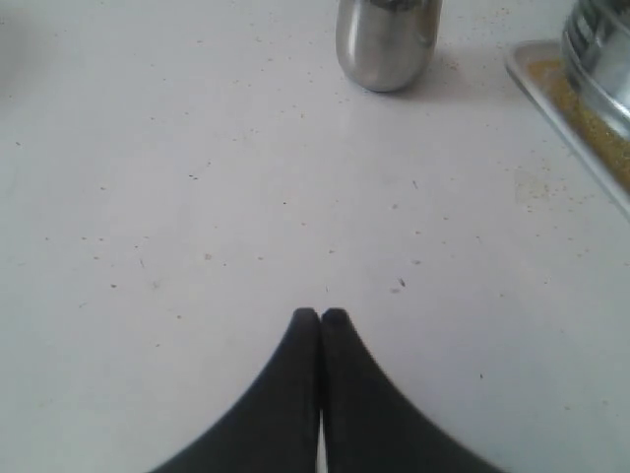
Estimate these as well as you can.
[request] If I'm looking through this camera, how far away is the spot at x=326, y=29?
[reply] 44.5 centimeters.
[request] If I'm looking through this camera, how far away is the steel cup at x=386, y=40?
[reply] 34.7 centimeters.
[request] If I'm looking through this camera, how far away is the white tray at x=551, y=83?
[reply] 38.3 centimeters.
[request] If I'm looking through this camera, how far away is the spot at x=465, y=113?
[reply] 37.0 centimeters.
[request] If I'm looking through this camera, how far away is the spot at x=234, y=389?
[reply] 23.0 centimeters.
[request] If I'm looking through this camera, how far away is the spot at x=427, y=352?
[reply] 24.5 centimeters.
